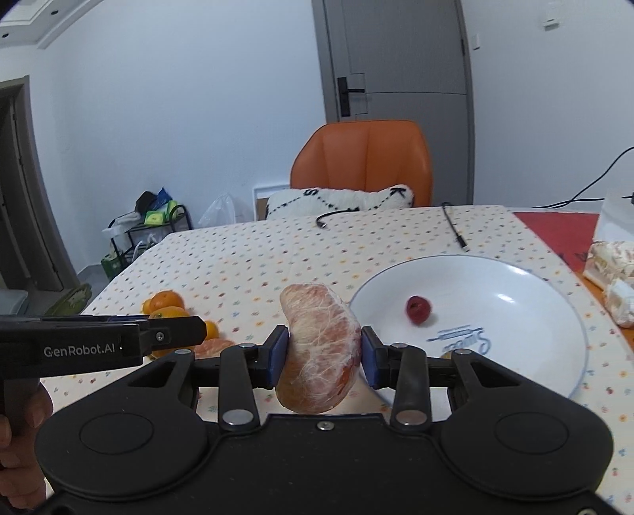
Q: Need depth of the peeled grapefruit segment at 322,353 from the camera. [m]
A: 0.12 meters
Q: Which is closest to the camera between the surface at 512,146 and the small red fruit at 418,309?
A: the small red fruit at 418,309
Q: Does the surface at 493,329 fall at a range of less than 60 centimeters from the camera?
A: yes
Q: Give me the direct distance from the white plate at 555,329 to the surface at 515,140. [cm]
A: 129 centimeters
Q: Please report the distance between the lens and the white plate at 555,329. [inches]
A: 8 inches
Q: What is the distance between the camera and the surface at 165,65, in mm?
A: 1396 millimeters
